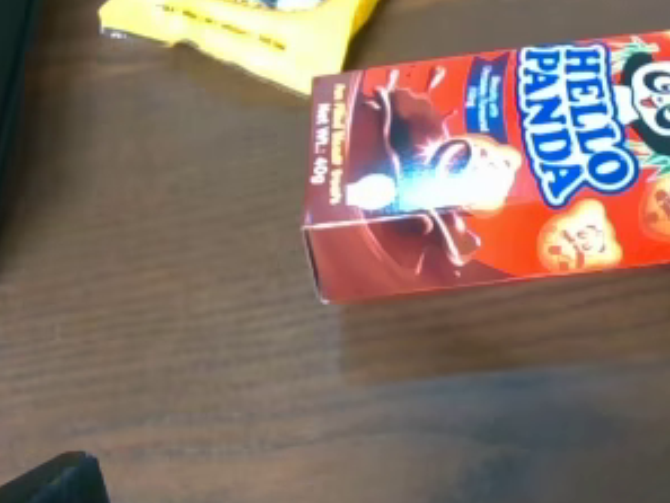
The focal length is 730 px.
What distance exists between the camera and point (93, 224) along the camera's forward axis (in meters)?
0.27

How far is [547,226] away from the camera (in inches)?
7.17

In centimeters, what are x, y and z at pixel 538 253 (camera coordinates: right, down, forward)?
(5.3, 0.1, 18.6)

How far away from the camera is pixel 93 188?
28.2 cm

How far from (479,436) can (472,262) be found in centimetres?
4.7

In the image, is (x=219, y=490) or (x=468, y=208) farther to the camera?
(x=219, y=490)

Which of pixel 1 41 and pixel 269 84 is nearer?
pixel 269 84

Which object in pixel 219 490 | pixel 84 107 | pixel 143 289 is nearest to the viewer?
pixel 219 490

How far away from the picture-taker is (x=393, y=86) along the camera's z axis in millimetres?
214

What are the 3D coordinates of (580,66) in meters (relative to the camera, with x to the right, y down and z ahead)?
(0.071, -0.053, 0.201)

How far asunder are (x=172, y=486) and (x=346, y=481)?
4.9cm

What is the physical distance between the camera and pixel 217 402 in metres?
0.22

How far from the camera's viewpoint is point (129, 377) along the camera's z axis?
0.767 ft

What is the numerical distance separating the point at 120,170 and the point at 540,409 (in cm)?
17.6

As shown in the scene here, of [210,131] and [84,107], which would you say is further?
[84,107]

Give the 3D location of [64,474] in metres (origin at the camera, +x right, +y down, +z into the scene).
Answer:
(-0.031, 0.026, 0.092)

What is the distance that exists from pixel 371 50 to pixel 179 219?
0.318 ft

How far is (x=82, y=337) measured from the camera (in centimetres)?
24.7

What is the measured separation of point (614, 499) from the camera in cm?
17.6

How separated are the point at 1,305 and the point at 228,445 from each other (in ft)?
0.33

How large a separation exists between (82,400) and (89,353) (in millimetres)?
16

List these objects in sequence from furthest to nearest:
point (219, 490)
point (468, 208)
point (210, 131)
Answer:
point (210, 131) > point (219, 490) > point (468, 208)

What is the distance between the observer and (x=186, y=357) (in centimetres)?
23.2
